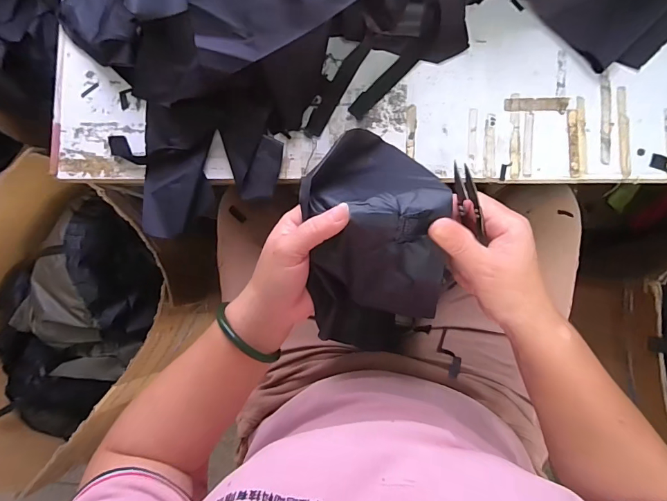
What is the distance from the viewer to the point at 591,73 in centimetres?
43.1

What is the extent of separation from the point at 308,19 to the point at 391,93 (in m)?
0.125

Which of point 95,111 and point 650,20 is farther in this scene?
point 95,111

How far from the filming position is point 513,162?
1.436ft

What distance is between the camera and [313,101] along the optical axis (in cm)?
46.4

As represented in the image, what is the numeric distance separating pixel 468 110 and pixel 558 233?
21.2 centimetres

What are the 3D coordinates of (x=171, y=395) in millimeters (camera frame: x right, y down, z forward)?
(-139, 125, 336)

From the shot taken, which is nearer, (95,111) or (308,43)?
(308,43)

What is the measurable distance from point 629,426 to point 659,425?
342 mm

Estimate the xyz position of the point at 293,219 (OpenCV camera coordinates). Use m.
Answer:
(-0.034, -0.027, 0.336)

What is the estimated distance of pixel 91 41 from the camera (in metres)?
0.470

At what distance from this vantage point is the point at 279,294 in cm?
31.5

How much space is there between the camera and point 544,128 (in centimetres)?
43.6

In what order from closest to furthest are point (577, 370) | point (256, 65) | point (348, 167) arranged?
point (577, 370) < point (348, 167) < point (256, 65)

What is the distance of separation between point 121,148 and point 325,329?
13.72 inches

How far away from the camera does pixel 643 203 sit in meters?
0.892

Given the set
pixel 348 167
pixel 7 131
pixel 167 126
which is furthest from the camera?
pixel 7 131

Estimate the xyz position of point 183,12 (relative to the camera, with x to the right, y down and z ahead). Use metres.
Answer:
(-0.154, -0.243, 0.398)

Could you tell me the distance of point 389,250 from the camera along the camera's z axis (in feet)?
1.098

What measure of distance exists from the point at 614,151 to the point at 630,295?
0.292 m

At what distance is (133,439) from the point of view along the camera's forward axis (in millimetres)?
339

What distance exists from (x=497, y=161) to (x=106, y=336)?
903mm

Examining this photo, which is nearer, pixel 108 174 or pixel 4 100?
pixel 108 174
